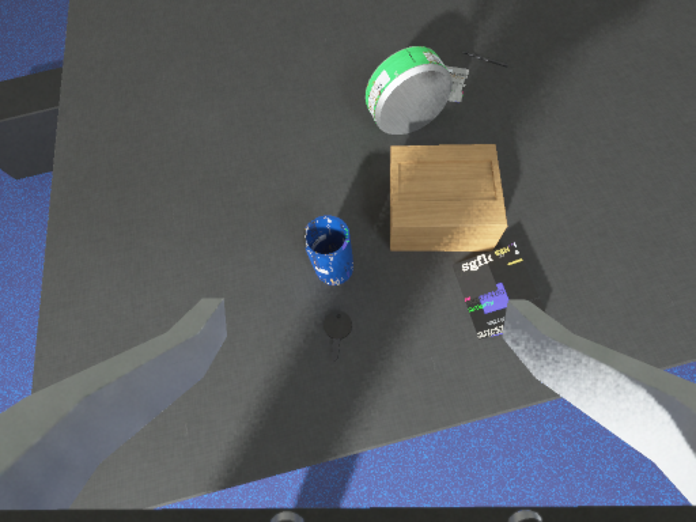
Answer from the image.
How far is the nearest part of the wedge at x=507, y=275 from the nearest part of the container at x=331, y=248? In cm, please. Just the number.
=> 9.3
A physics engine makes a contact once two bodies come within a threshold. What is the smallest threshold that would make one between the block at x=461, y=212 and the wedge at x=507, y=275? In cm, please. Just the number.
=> 0.5
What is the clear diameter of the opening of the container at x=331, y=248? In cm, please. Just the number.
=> 3.3
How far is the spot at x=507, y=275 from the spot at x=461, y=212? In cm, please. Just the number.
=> 7.1
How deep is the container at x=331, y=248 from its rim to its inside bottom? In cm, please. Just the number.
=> 6.1
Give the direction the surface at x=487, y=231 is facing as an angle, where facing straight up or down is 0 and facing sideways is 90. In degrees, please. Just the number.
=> 88
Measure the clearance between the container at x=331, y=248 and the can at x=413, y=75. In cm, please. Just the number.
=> 13.4
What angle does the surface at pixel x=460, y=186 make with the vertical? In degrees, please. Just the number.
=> 90
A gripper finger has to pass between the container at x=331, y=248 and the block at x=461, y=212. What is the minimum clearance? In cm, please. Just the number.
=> 3.7
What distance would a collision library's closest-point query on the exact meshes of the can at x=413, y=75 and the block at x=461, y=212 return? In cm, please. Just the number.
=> 4.4
